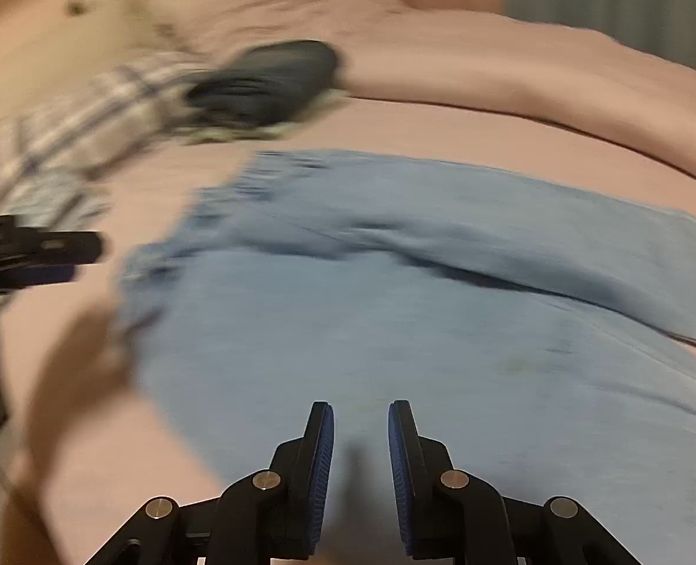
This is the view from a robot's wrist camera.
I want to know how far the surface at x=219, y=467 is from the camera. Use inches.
5.3in.
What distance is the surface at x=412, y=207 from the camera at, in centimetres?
23.1cm.
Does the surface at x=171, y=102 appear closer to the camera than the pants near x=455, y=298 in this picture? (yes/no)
No.
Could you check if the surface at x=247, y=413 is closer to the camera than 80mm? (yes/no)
No.
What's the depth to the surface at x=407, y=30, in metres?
0.658m.
